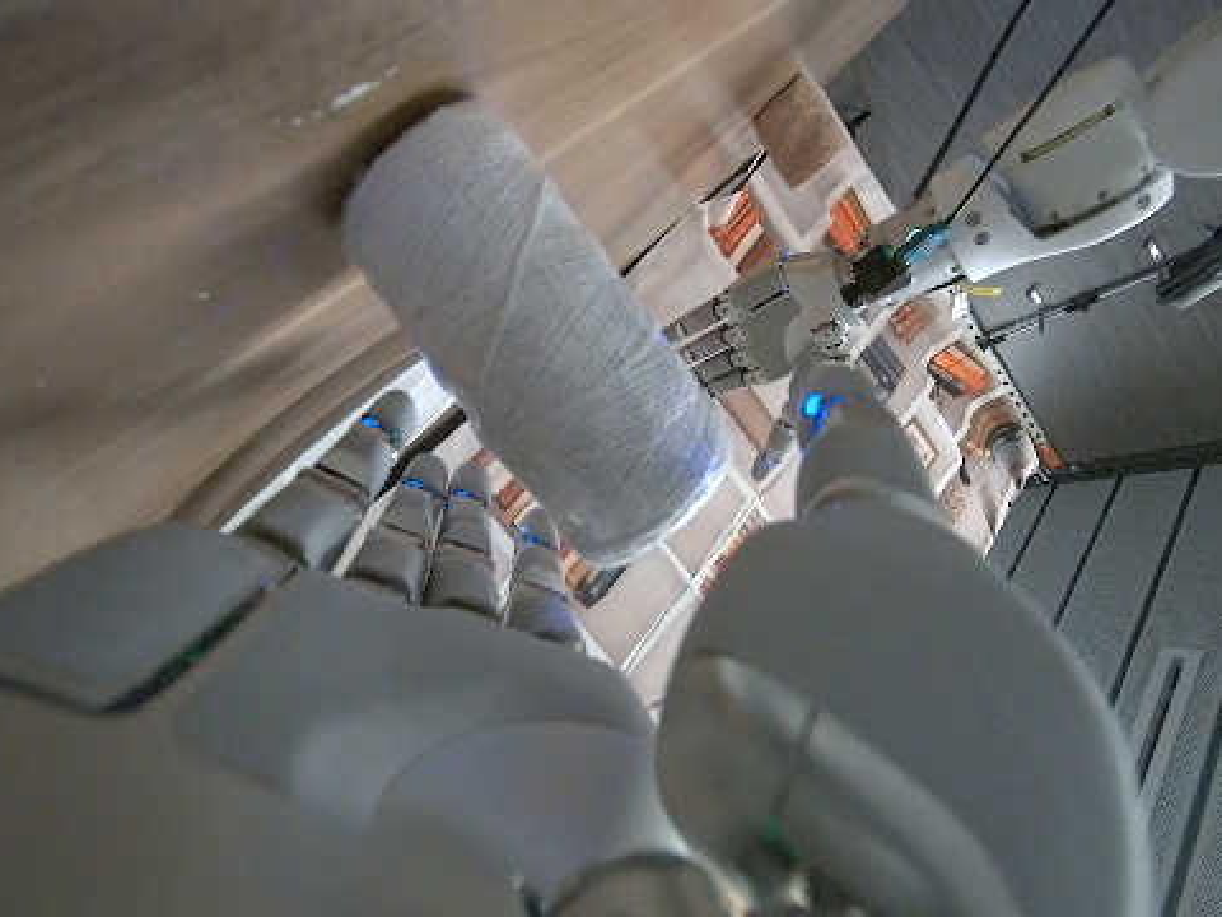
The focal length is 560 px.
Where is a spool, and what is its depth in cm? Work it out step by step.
Pixel: (479, 258)
Endpoints: (454, 393), (618, 275)
Span in pixels = sqrt((618 - 454)^2 + (393 - 275)^2) = 202 px
True span: about 4.4 cm
Depth = focal length * true span / span in pixels = 560 * 4.4 / 202 = 12.2 cm
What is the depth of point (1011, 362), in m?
2.001
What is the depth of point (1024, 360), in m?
1.969
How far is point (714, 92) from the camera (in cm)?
32.4
